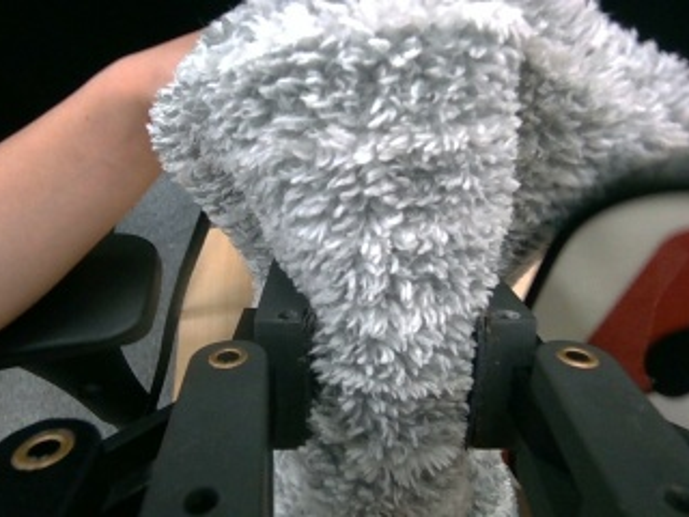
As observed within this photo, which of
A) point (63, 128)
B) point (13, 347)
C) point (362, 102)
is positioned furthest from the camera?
point (13, 347)

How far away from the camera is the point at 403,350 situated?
0.079 m

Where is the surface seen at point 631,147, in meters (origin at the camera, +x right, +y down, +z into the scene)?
(0.049, -0.019, 0.079)

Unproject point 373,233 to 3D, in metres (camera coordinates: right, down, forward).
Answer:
(0.005, -0.004, 0.076)

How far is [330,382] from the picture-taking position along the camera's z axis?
0.081 meters

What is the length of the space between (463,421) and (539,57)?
63 mm

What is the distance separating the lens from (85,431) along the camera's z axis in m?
0.060

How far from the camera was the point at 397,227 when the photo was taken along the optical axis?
0.248 ft

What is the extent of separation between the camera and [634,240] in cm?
9.0

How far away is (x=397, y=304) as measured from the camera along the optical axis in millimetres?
78

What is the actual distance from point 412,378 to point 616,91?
59 millimetres

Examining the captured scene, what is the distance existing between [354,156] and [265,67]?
0.019 metres

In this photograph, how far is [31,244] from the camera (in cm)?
25.1

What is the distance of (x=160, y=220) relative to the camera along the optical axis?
1291 millimetres

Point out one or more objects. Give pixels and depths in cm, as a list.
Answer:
- black chair seat (87,313): 30.4 cm

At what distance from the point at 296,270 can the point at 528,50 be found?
0.052m

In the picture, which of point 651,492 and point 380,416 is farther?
point 380,416

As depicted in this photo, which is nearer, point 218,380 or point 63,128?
point 218,380
